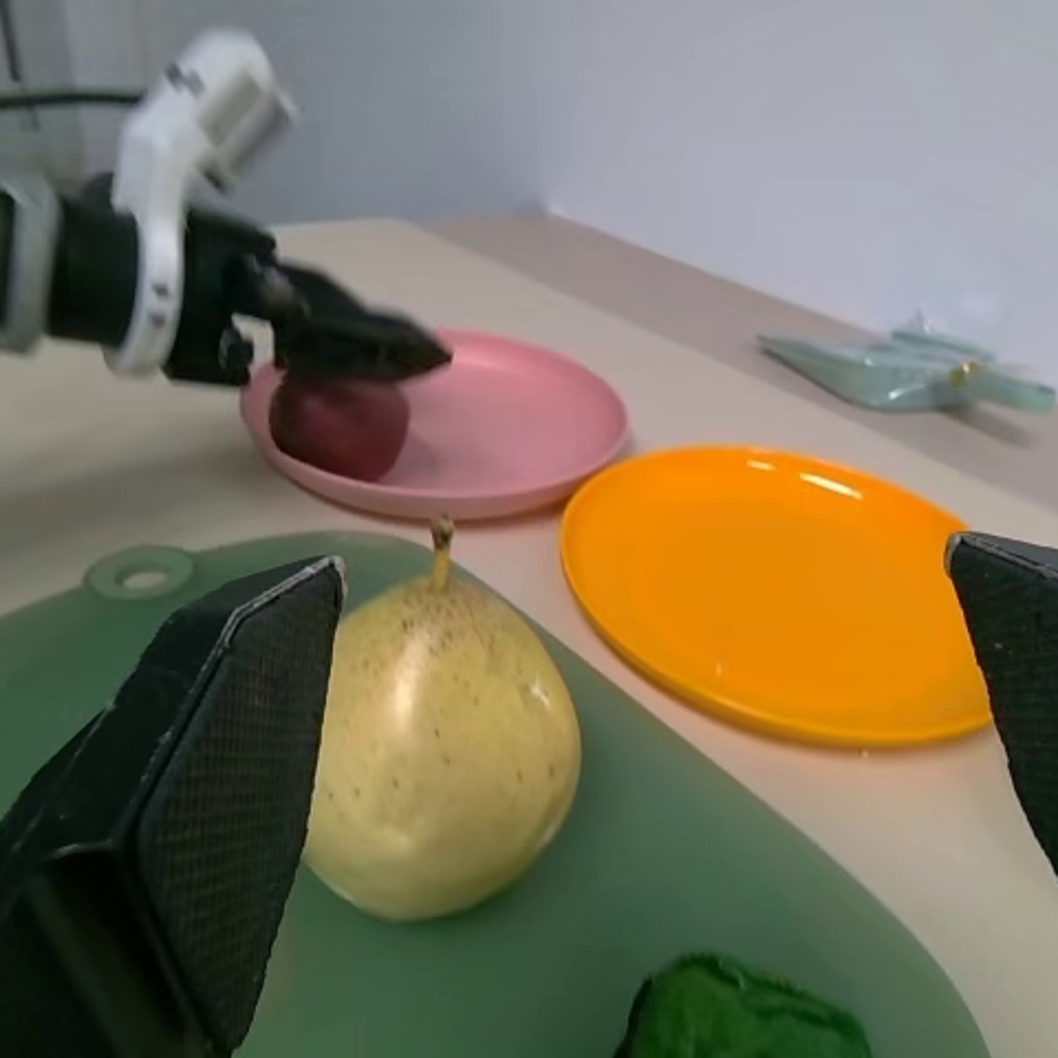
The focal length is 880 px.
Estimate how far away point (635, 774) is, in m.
0.27
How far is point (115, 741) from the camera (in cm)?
6.2
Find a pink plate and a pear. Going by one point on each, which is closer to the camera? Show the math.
Pink plate: at (514, 424), depth ≈ 47.1 cm
Pear: at (450, 732), depth ≈ 18.8 cm
Depths: 18.8 < 47.1
Answer: pear
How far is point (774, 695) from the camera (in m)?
0.31
